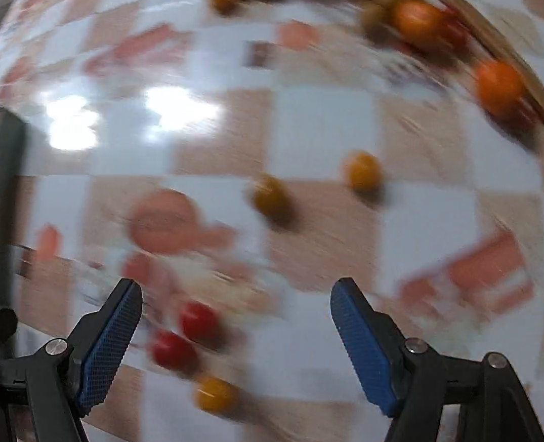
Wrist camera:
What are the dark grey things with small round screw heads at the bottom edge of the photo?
Gripper fingers

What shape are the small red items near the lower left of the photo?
They are roughly round.

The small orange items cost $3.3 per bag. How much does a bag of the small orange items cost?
A bag of them costs $3.3.

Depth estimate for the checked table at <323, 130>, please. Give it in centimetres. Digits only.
18.5

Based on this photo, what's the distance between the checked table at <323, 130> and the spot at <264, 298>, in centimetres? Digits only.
10.6

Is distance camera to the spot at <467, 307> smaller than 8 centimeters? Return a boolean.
false

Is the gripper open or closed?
Open

